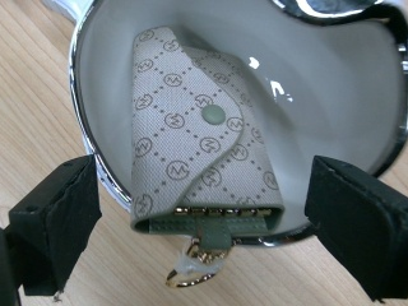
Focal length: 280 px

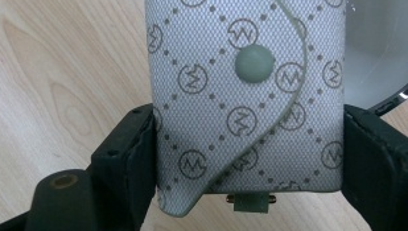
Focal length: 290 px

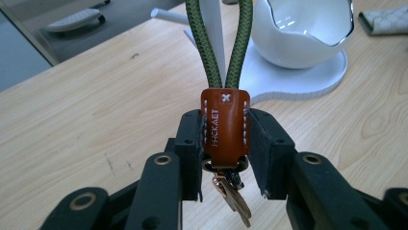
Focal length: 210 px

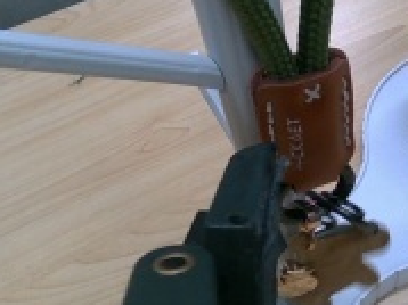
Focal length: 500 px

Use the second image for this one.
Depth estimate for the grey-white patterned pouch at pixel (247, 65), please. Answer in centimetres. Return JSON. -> {"estimate_cm": 7.5}
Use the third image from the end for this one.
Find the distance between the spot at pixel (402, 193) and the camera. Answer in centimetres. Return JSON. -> {"estimate_cm": 6.5}
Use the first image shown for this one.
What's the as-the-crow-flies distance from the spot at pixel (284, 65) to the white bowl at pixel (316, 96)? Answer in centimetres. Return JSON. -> {"estimate_cm": 2.2}
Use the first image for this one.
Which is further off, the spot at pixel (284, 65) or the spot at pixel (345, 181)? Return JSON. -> {"estimate": "spot at pixel (284, 65)"}
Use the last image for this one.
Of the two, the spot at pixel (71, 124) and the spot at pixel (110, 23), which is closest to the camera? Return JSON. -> {"estimate": "spot at pixel (71, 124)"}
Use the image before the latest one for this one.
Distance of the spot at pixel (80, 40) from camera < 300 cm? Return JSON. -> {"estimate": true}
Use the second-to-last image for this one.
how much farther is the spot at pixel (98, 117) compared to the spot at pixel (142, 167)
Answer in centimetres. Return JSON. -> {"estimate_cm": 5.9}
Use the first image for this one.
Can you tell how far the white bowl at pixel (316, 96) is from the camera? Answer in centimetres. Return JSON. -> {"estimate_cm": 13.2}
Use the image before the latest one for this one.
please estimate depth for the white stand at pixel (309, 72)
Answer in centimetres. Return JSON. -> {"estimate_cm": 30.9}
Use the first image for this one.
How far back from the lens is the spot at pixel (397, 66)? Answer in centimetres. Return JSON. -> {"estimate_cm": 9.8}
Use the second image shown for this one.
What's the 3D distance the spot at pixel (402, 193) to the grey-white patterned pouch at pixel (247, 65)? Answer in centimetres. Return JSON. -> {"estimate_cm": 4.8}
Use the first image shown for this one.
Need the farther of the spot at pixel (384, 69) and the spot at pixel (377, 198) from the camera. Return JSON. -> {"estimate": "spot at pixel (384, 69)"}
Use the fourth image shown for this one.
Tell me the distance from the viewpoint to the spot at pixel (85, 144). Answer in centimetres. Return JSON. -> {"estimate_cm": 31.7}
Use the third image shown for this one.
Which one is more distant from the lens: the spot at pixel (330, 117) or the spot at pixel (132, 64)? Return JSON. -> {"estimate": "spot at pixel (132, 64)"}
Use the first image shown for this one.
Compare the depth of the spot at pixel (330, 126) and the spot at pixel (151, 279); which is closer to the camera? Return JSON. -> {"estimate": "spot at pixel (330, 126)"}
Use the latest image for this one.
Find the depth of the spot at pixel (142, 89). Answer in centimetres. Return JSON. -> {"estimate_cm": 34.0}
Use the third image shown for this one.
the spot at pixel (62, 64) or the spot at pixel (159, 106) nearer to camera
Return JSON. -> {"estimate": "spot at pixel (159, 106)"}
